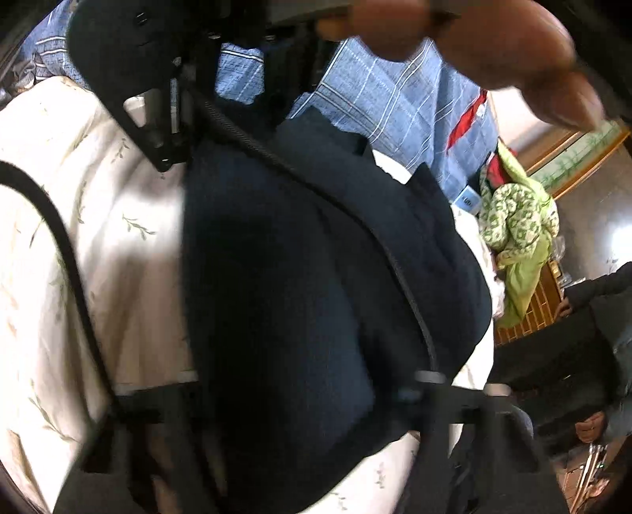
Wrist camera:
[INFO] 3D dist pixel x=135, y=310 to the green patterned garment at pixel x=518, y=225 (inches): 37.2
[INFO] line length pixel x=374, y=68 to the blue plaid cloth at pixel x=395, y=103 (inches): 3.4
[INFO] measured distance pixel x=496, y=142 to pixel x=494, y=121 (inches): 5.3
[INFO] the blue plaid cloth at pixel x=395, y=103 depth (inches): 13.7
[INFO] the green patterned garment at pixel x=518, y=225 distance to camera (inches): 23.3
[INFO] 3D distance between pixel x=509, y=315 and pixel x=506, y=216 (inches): 15.2
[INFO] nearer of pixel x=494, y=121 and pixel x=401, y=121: pixel x=401, y=121
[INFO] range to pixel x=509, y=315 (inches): 27.6
